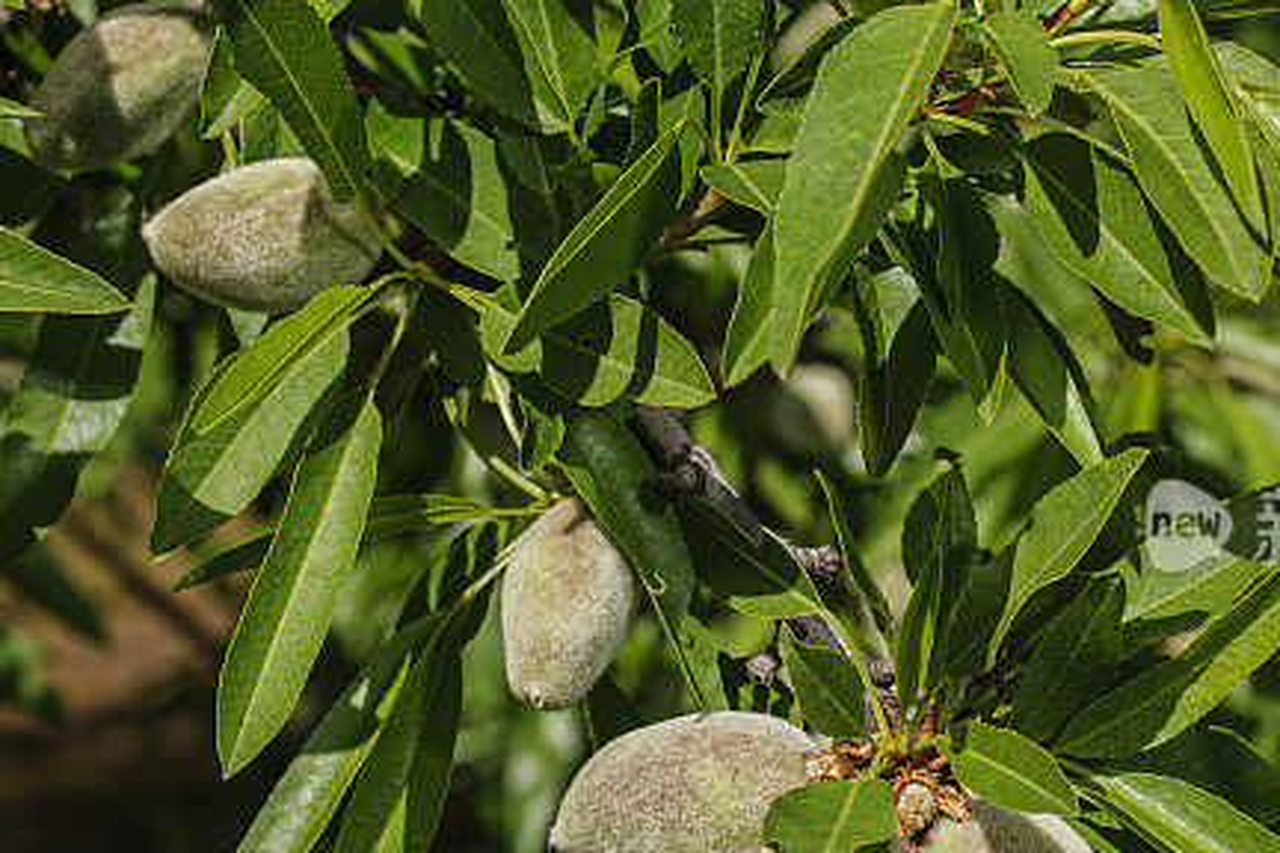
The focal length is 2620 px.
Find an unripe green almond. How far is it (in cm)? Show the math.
Location: (682, 798)
Edge pixels: (552, 848), (819, 744)
Size in pixels = √((819 − 552)² + (848 − 744)²) = 287 px
Physical size ≈ 3.6 cm
Distance = focal length × physical size / size in pixels = 2620 × 3.6 / 287 = 32.9 cm
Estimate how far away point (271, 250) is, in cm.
34.0
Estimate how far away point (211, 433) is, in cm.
33.7
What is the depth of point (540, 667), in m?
0.340
